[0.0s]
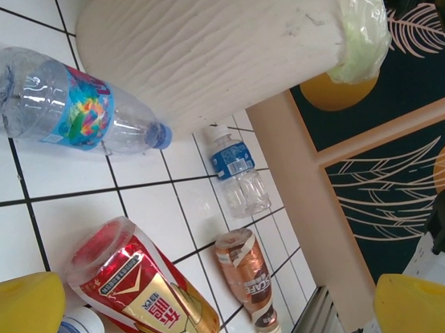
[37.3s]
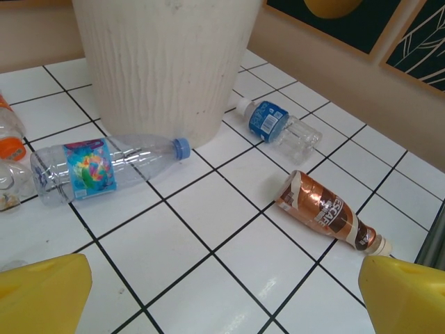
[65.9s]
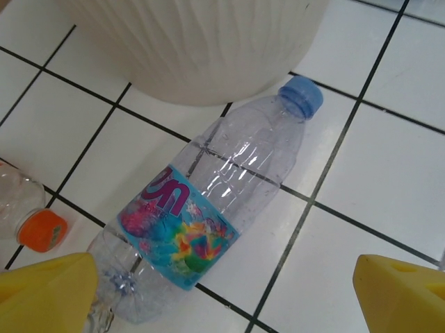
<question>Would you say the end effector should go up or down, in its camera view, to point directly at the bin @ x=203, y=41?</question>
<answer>Up.</answer>
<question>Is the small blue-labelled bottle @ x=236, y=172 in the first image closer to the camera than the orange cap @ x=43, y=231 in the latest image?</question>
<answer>No.</answer>
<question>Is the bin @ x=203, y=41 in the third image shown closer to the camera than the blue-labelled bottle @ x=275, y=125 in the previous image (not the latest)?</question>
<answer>Yes.</answer>
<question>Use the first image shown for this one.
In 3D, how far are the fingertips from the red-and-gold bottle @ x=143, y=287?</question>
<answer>16.8 cm.</answer>
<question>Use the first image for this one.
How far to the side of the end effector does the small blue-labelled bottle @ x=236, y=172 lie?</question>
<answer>Right: 3.2 cm.</answer>
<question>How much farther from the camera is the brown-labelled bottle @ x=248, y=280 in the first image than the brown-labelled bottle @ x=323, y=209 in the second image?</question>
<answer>5.8 cm.</answer>
